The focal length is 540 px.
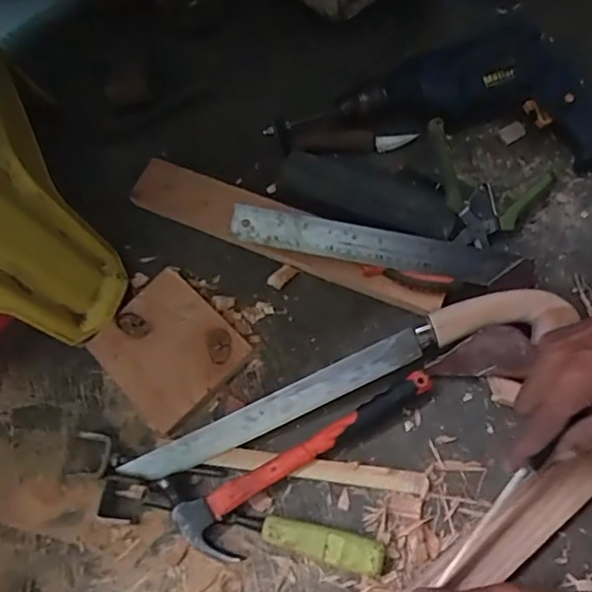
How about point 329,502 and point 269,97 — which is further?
point 269,97

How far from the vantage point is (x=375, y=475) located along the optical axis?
0.493 m

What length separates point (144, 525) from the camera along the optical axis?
0.509 meters

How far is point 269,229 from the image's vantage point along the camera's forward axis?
1.768ft

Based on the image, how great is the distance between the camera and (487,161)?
2.031 feet

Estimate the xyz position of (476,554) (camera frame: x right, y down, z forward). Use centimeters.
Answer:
(15.6, 22.3, 44.9)

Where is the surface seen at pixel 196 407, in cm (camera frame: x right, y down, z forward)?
(-9.5, 10.9, 52.7)

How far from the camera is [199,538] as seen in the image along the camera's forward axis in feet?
1.556

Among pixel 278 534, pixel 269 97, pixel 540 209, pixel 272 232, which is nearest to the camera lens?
pixel 278 534

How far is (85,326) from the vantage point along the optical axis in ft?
1.857

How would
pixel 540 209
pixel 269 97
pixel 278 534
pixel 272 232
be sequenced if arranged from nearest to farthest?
1. pixel 278 534
2. pixel 272 232
3. pixel 540 209
4. pixel 269 97

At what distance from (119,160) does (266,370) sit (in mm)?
322

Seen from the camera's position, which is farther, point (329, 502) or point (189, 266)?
point (189, 266)

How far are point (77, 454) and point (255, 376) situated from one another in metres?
0.186

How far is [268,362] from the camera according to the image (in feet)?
1.820

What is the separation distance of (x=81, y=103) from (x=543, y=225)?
543mm

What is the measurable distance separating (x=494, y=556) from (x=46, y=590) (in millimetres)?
401

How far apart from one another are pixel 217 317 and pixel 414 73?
1.125ft

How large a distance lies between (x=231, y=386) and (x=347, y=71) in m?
0.446

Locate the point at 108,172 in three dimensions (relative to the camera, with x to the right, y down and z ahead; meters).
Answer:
(-0.220, -0.146, 0.659)

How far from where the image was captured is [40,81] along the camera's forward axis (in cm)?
62.8

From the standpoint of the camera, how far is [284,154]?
2.042 feet
